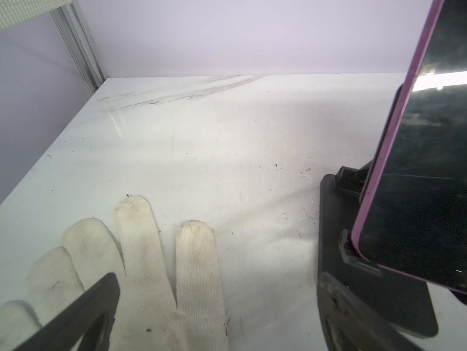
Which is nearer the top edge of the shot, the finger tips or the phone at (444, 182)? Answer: the phone at (444, 182)
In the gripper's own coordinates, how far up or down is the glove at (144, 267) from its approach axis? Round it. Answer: down by 0.04 m
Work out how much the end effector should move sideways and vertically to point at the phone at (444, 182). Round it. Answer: right by 0.11 m, up by 0.04 m
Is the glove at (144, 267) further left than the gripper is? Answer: yes
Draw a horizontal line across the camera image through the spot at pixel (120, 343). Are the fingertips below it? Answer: no
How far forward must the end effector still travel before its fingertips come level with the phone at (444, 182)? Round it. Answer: 0.02 m
